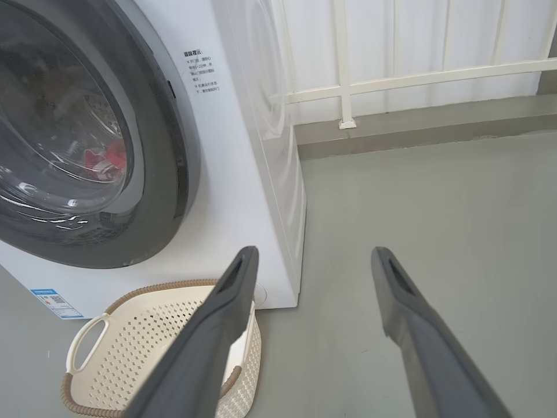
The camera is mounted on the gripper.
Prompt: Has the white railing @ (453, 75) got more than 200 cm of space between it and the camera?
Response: No.

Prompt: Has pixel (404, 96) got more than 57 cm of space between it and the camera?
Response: Yes.

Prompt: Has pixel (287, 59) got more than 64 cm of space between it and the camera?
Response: Yes.

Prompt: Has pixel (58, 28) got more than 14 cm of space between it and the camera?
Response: Yes.

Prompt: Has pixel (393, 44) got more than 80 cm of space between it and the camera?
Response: Yes.

